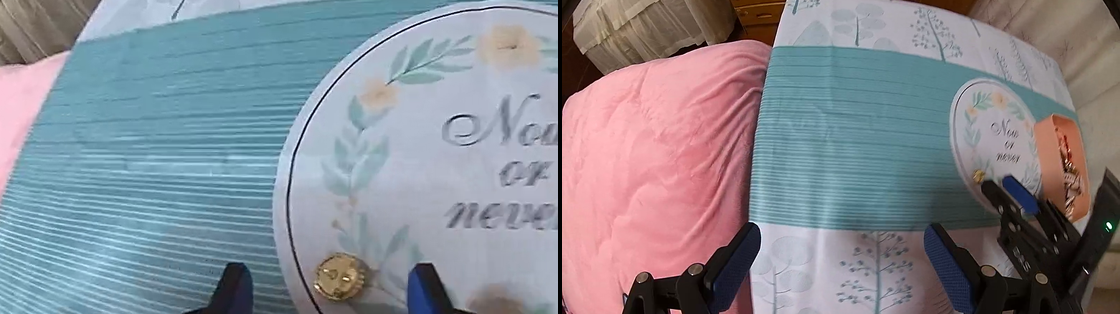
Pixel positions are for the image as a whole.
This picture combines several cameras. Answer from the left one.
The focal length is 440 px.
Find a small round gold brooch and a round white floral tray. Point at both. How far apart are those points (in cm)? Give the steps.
Small round gold brooch: pixel (341, 276), depth ≈ 16.5 cm
Round white floral tray: pixel (479, 183), depth ≈ 17.0 cm
Gap in the image plane ≈ 6.6 cm
Depth gap = 17.0 - 16.5 = 0.5 cm
Total distance = √(gap in the image plane² + depth gap²) = √(6.6² + 0.5²) = 6.6 cm
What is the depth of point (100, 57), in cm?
30.3
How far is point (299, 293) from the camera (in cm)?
16.8
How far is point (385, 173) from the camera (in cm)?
18.5
